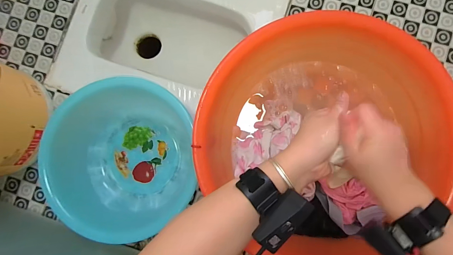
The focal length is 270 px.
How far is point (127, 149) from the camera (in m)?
0.550
